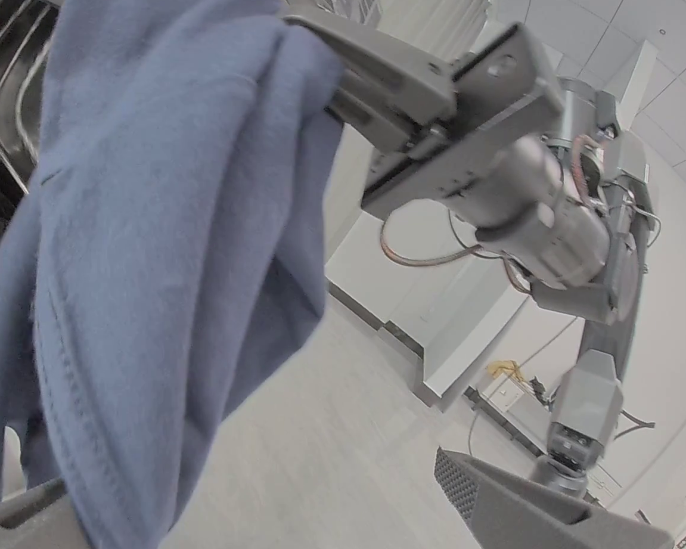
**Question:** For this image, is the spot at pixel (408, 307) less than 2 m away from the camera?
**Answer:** No

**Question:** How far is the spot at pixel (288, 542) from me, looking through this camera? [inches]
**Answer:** Maybe 19.9 in.

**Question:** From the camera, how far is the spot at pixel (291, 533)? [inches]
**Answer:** Its depth is about 20.9 in.

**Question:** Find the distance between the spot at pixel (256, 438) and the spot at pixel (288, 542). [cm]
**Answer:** approx 28.5 cm

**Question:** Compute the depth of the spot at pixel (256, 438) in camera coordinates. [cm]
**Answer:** 72.5 cm from the camera.

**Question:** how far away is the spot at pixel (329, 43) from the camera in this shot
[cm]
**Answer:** The camera is 10.2 cm from the spot at pixel (329, 43).

